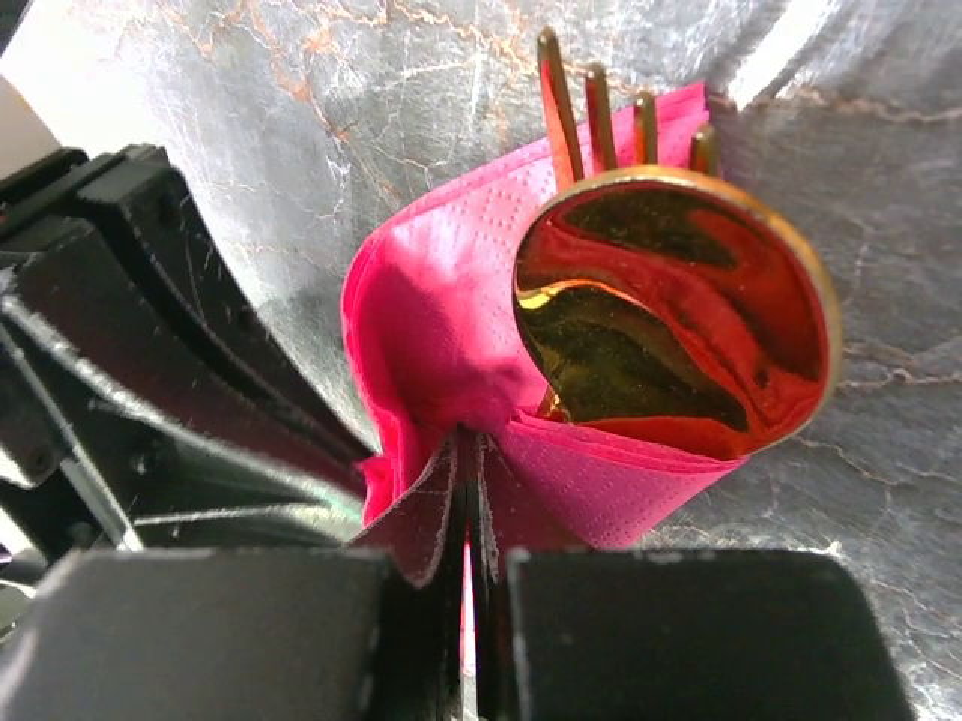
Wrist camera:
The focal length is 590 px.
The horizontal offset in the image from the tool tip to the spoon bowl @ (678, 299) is 0.030 metres to the right.
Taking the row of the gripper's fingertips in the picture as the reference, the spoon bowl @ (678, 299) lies above it.
